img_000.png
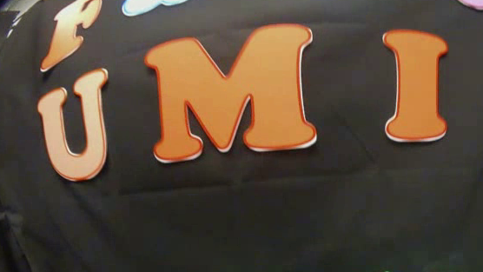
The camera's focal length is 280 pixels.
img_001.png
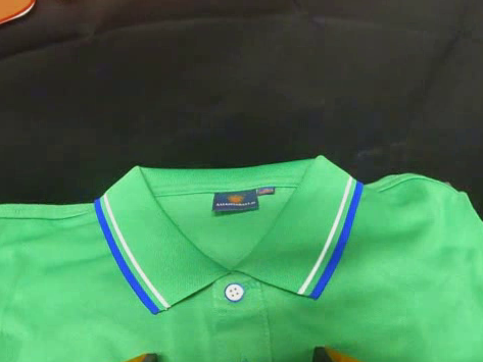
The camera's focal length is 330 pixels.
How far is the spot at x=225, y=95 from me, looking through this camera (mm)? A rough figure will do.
The spot at x=225, y=95 has a depth from the camera of 568mm.
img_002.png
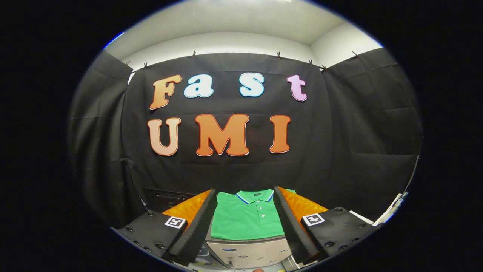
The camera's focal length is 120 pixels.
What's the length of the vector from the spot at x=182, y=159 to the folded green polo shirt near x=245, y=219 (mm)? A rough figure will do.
A straight line from the spot at x=182, y=159 to the folded green polo shirt near x=245, y=219 would be 666mm long.
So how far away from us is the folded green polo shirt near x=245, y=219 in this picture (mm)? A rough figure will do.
The distance between the lens and the folded green polo shirt near x=245, y=219 is 333mm.
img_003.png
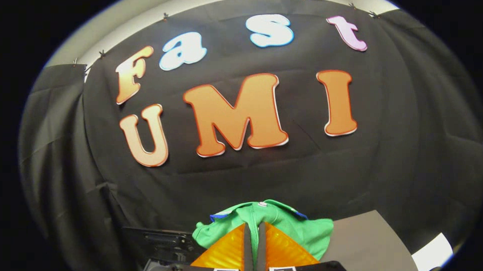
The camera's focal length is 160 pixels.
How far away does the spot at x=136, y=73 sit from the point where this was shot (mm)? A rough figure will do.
From the viewpoint of this photo, the spot at x=136, y=73 is 628mm away.
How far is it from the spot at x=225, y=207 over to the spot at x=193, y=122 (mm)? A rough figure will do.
The distance separating the spot at x=225, y=207 and the spot at x=193, y=122 is roughly 473mm.
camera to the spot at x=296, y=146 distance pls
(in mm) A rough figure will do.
The camera is separated from the spot at x=296, y=146 by 616mm.
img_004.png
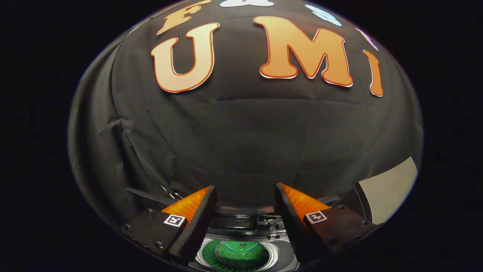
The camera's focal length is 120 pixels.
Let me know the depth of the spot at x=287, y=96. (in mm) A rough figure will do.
From the viewpoint of this photo, the spot at x=287, y=96 is 359mm away.
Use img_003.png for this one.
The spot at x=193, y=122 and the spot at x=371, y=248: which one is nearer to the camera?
For the spot at x=193, y=122 versus the spot at x=371, y=248, closer to the camera is the spot at x=371, y=248.
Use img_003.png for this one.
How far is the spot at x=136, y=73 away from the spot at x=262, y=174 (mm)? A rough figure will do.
The actual distance between the spot at x=136, y=73 and the spot at x=262, y=174 is close to 853mm.
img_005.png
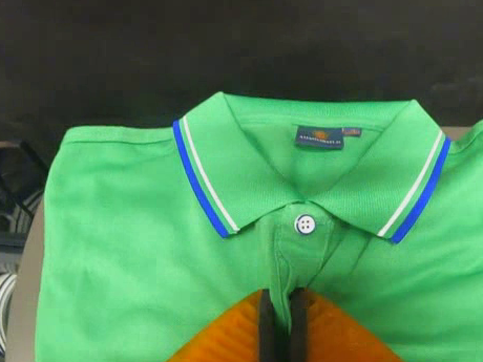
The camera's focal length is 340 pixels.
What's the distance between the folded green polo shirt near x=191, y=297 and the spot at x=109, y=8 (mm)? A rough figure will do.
The folded green polo shirt near x=191, y=297 and the spot at x=109, y=8 sit about 536mm from each other.
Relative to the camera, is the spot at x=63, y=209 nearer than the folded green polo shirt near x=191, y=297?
no
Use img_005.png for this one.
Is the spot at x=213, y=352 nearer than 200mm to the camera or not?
yes
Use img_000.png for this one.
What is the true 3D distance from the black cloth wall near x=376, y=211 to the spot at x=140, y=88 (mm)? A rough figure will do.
The direct distance between the black cloth wall near x=376, y=211 and the spot at x=140, y=88 works out to 684mm.
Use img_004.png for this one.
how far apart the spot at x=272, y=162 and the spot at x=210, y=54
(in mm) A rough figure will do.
Going straight from the spot at x=272, y=162 to the spot at x=210, y=54 covers 535mm.
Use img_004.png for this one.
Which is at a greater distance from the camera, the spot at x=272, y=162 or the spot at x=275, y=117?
Comparing the spot at x=272, y=162 with the spot at x=275, y=117, the object at greater depth is the spot at x=272, y=162.
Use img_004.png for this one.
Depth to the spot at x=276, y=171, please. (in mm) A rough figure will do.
The camera is separated from the spot at x=276, y=171 by 532mm.
